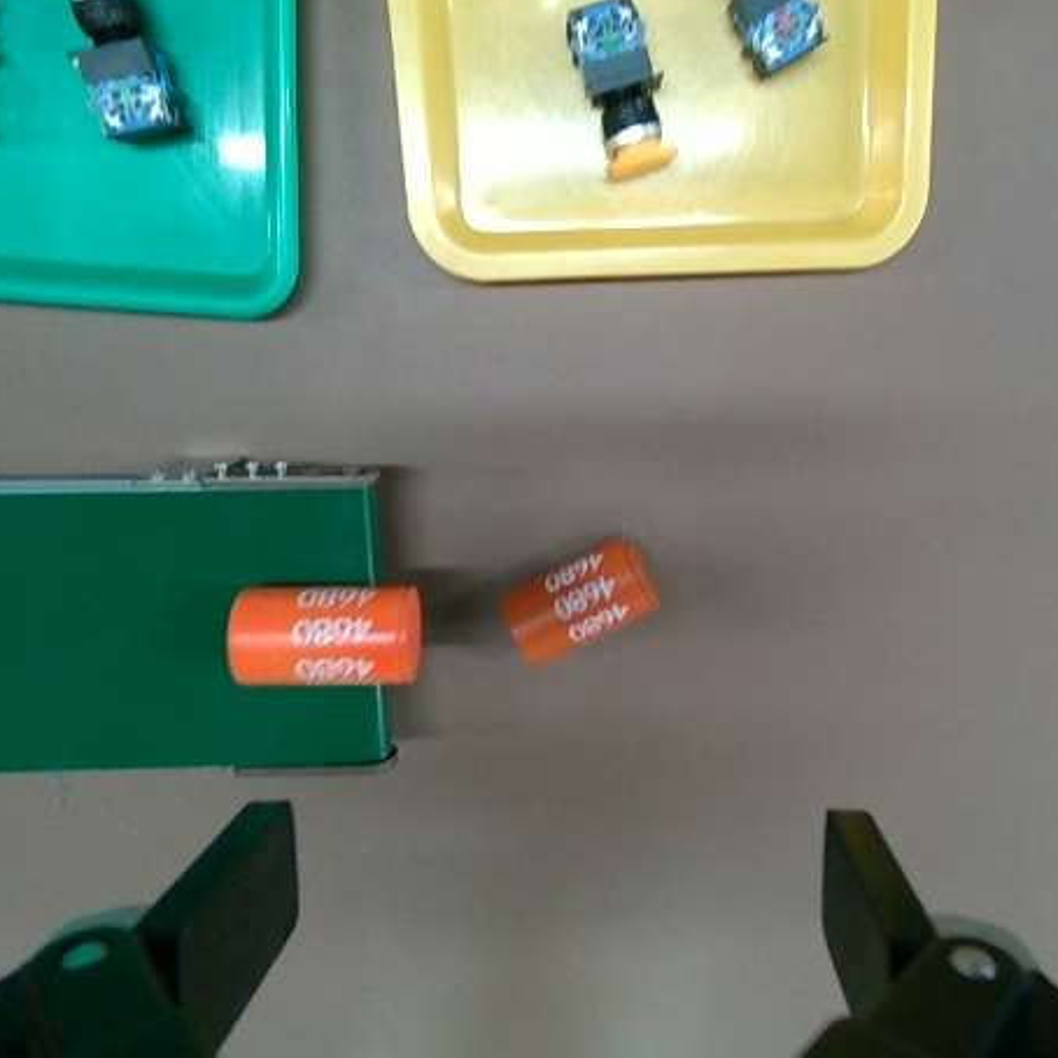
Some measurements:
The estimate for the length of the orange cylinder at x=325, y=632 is 8.9 centimetres.
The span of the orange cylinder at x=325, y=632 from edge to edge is 4.7 centimetres.
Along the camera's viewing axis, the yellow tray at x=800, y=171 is 48.1 centimetres out.
